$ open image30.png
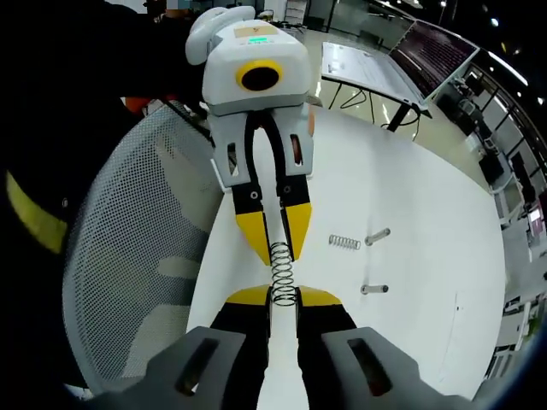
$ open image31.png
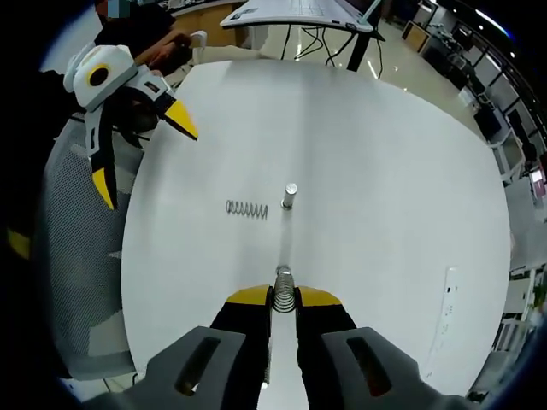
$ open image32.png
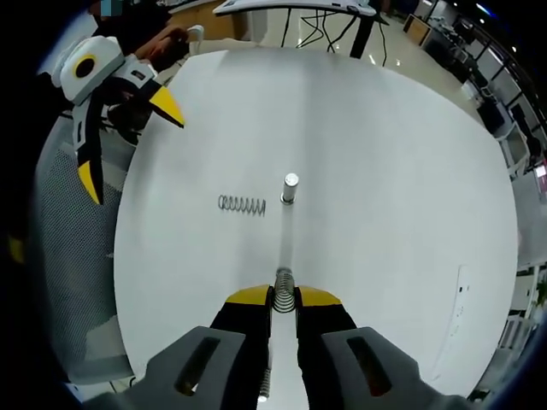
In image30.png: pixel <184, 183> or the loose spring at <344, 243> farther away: loose spring at <344, 243>
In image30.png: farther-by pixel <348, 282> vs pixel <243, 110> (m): 0.135
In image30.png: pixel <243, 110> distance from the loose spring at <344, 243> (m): 0.248
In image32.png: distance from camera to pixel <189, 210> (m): 0.201
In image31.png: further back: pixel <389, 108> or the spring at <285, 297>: pixel <389, 108>
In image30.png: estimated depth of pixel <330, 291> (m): 0.251
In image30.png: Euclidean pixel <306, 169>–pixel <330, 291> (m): 0.200
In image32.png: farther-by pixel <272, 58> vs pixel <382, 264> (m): 0.079
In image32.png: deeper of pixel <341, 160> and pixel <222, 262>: pixel <341, 160>
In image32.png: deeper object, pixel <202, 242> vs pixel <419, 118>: pixel <419, 118>
